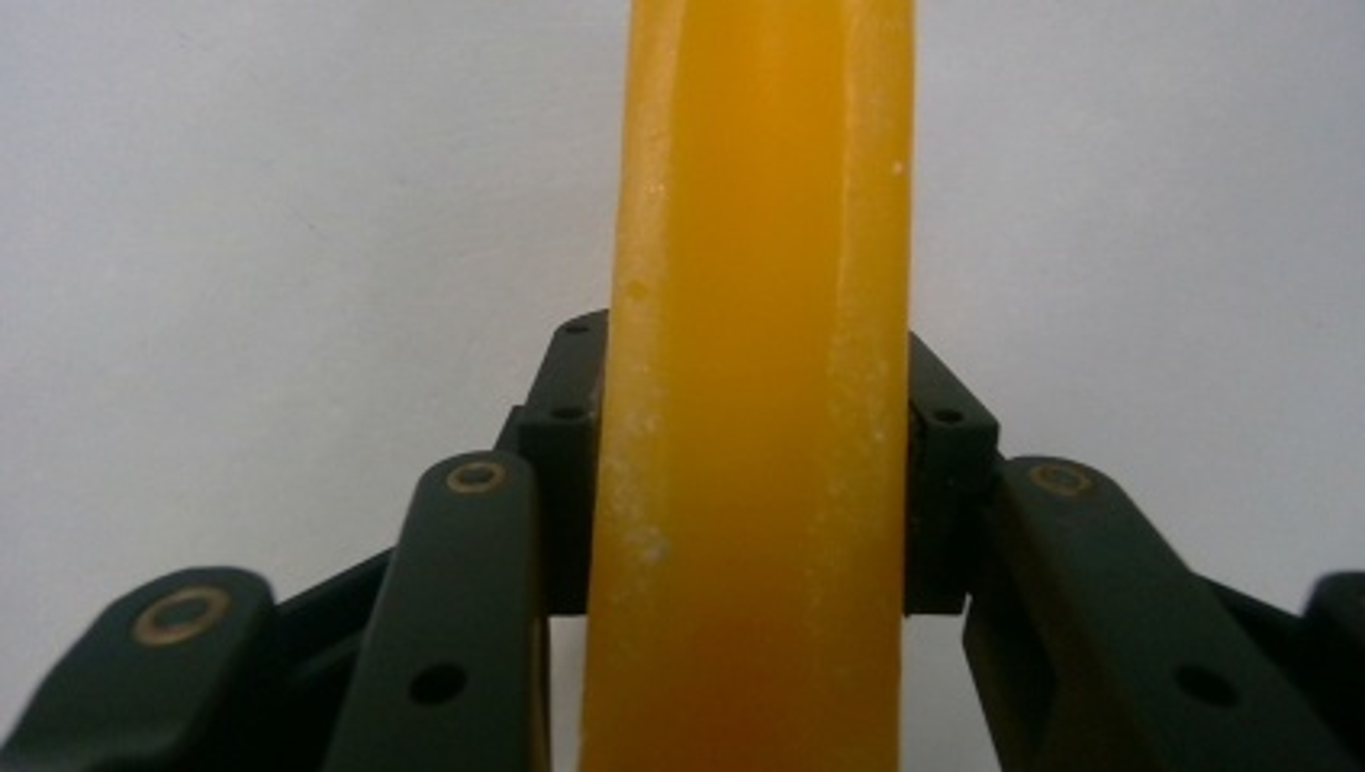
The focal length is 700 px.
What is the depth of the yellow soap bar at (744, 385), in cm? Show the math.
Physical span ≈ 3.3 cm
Opposite edges: (605, 381), (904, 390)
Span in pixels = √((904 − 605)² + (390 − 381)²) = 299 px
Distance from the camera = focal length × physical span ÷ span in pixels = 700 × 3.3 ÷ 299 = 7.7 cm
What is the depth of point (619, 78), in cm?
14.1
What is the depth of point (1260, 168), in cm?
13.9
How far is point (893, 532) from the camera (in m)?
0.07
